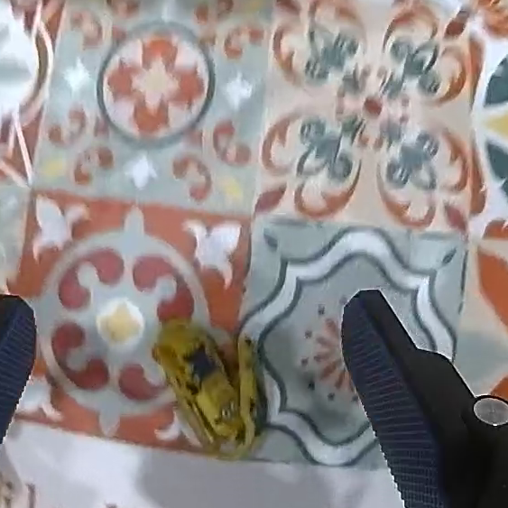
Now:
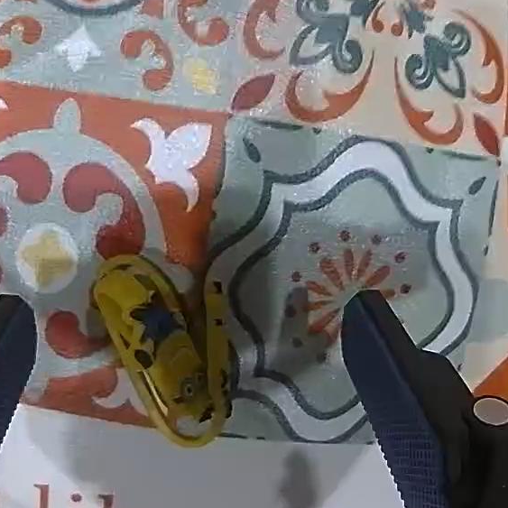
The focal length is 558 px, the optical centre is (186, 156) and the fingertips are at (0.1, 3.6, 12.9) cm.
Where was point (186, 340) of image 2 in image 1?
[223, 377]
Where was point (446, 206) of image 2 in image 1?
[424, 275]
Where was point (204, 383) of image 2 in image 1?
[237, 409]
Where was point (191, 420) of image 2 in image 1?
[231, 443]
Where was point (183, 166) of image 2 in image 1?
[221, 255]
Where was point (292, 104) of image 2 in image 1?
[300, 205]
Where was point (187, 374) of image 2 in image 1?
[224, 402]
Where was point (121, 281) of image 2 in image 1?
[174, 335]
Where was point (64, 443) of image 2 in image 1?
[131, 469]
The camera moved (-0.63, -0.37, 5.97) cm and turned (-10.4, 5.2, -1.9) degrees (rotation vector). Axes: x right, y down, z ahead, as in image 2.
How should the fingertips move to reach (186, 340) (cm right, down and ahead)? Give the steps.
In image 1: (223, 377)
Lens distortion: too large to triangulate
Estimated depth: about 13.9 cm
Right of the camera: about 0.0 cm
Down from the camera: about 4.8 cm
Offset = (right, down, depth) - fingertips = (0.0, 4.8, 13.9) - (0.1, 3.6, 12.9) = (-0.1, 1.2, 1.0) cm
If I closed now, would that point be between the fingertips? maybe
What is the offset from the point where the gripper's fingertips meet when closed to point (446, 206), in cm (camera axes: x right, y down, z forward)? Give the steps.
In image 1: (424, 275)
Lens distortion: noticeable, but triangulation still works here
Corrected for the turn = (424, 275) rotated by (10.4, -5.2, 1.9) degrees = (359, 176)
Disparity in x = 359 - 446 = -87 px
Pixels from centre = 359 - 186 = 173 px
Depth = (focal length * move right - pixels from centre * move ahead) / disparity = (558 * (-0.63) - 173 * 5.97) / (-87) = (-351.54 - 1032.81) / (-87) = -1384.35 / (-87) = 15.9 cm
Right of the camera: about 8.0 cm
Down from the camera: about 1.6 cm
Offset = (right, down, depth) - fingertips = (8.0, 1.6, 15.9) - (0.1, 3.6, 12.9) = (7.9, -2.0, 3.0) cm
If I closed now, would that point be between the fingertips? no
